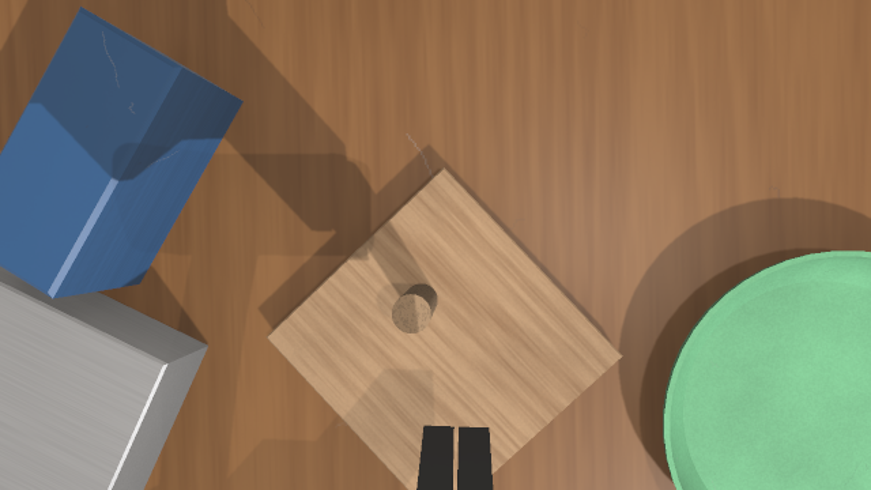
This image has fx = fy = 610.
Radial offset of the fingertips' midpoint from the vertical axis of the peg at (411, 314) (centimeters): 3.3
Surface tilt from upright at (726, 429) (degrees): 90
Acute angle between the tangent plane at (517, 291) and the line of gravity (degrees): 90
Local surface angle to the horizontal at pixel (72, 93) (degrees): 0
